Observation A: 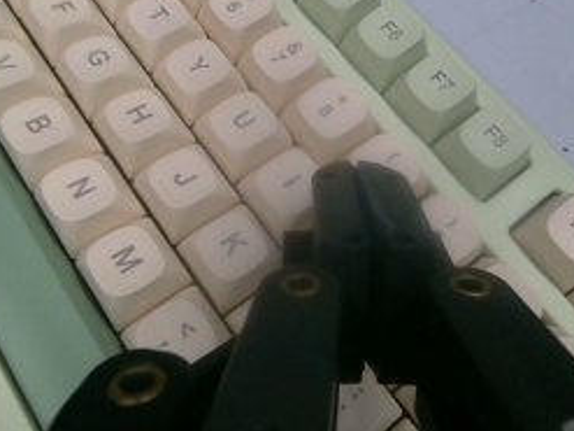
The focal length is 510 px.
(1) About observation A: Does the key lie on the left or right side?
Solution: left
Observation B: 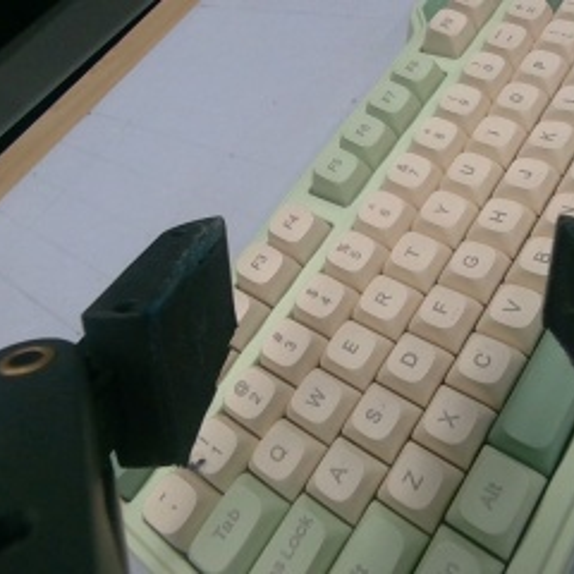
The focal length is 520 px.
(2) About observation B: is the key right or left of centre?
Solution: right
